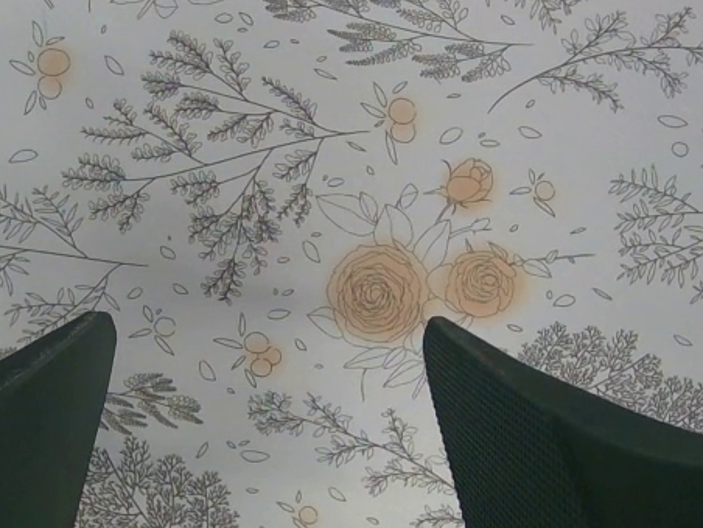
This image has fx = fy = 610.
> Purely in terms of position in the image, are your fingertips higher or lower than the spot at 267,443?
higher
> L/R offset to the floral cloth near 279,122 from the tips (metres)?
0.005m right
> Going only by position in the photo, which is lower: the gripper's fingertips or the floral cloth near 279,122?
the gripper's fingertips
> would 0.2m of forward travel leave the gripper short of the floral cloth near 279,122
no
